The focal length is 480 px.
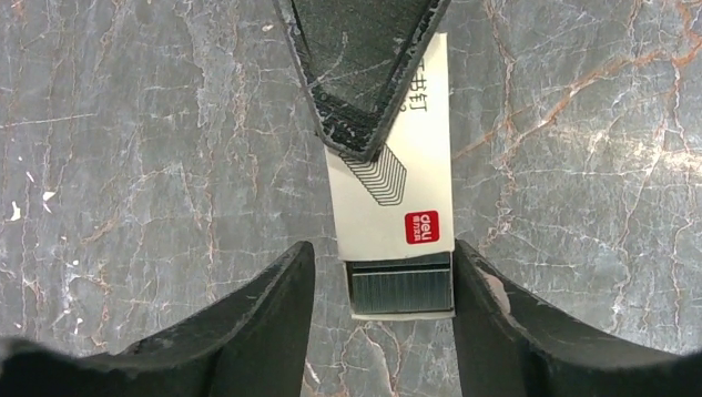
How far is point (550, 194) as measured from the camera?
0.629ft

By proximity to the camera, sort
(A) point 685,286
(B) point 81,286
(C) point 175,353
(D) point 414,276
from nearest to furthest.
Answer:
(C) point 175,353, (D) point 414,276, (A) point 685,286, (B) point 81,286

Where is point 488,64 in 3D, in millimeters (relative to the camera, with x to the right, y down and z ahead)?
(60, -58, 202)

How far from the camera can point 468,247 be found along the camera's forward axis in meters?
0.135

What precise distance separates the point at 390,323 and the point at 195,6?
7.38 inches

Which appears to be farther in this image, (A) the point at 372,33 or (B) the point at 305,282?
(B) the point at 305,282

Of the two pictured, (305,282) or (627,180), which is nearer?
(305,282)

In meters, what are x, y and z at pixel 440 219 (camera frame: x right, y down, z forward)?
(0.023, 0.005, 0.119)

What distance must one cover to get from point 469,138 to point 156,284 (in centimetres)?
17.3

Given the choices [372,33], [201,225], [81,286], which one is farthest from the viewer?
[81,286]

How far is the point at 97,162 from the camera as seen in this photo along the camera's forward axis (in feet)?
0.883

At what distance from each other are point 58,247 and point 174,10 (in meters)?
0.145

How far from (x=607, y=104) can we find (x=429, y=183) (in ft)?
0.377

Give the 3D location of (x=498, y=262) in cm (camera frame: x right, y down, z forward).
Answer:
(6.2, 2.7, 19.8)

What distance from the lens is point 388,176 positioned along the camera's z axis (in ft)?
0.377

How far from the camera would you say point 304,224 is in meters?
0.228

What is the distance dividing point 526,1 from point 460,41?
1.25 inches

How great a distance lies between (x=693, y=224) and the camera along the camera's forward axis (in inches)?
6.85

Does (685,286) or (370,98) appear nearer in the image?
(370,98)

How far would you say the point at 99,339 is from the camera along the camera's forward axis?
10.41 inches

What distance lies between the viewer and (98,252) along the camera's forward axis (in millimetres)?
267

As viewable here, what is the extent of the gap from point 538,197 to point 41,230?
0.871ft

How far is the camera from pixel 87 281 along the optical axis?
0.268 m
